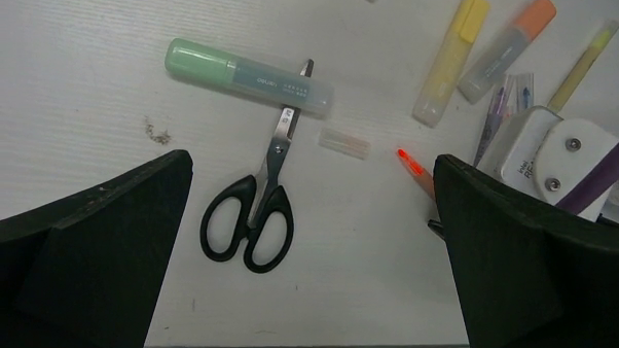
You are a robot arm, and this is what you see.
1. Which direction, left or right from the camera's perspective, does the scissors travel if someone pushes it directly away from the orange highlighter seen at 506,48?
left
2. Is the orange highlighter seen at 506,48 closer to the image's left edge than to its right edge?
no
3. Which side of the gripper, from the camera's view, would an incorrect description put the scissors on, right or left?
right
